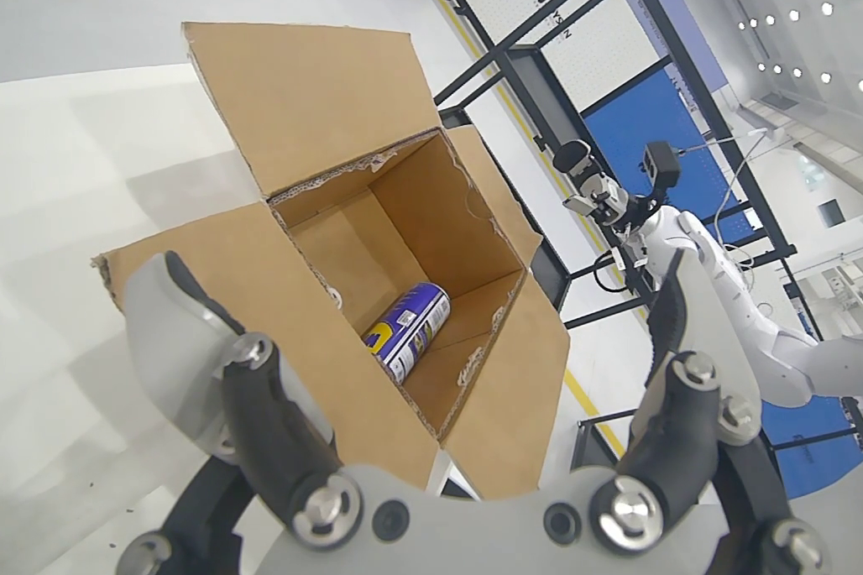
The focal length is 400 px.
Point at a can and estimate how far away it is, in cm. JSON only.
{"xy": [403, 333], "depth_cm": 45.6}
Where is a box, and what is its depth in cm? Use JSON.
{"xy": [377, 201], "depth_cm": 60.5}
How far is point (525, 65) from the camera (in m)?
1.111
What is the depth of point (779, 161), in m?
5.021
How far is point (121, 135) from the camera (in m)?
0.366
